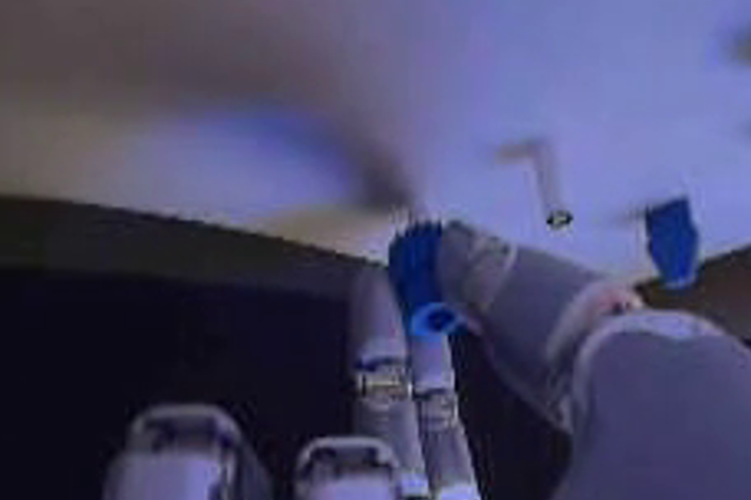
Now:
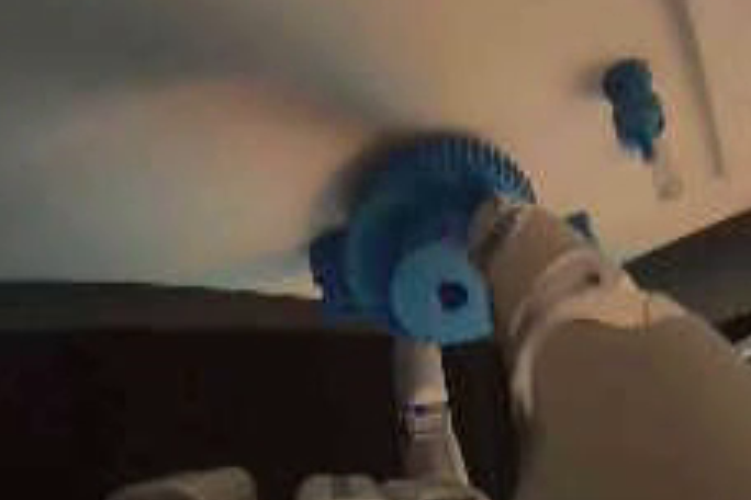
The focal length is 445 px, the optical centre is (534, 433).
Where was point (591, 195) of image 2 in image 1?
[703, 181]
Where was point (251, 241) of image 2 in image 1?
[327, 177]
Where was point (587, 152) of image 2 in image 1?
[721, 129]
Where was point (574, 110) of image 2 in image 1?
[728, 75]
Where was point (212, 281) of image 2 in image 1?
[269, 225]
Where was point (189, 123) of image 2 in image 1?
out of view
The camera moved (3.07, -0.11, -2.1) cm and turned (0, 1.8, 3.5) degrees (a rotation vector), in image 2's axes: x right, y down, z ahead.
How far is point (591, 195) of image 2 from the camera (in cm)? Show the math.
In image 1: (703, 181)
Lens distortion: too large to triangulate
Depth by eye ≈ 16.9 cm
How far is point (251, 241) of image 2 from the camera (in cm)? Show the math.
In image 1: (327, 177)
Lens distortion: too large to triangulate
Depth by eye ≈ 12.4 cm
